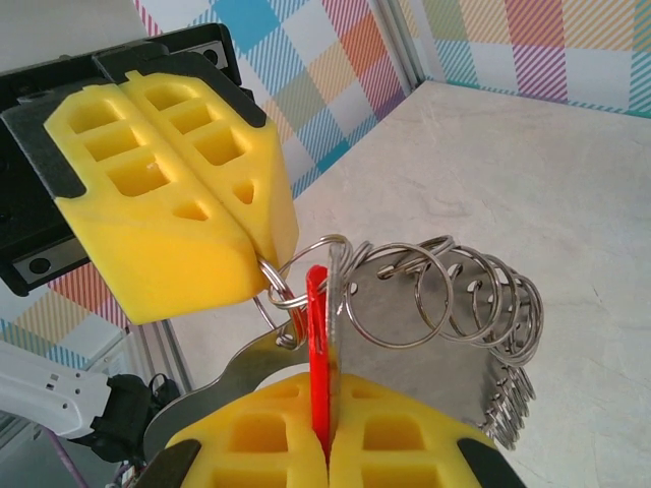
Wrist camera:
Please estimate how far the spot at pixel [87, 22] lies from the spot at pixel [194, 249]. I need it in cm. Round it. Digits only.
9
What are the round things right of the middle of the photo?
A bunch of linked rings
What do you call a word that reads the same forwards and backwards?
It is called a palindrome.
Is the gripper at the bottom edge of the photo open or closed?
It is closed around a thin red item.
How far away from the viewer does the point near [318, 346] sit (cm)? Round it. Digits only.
7
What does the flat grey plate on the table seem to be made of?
It seems to be made of metal.
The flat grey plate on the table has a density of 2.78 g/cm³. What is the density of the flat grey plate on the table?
The plate's density is 2.78 g/cm³.
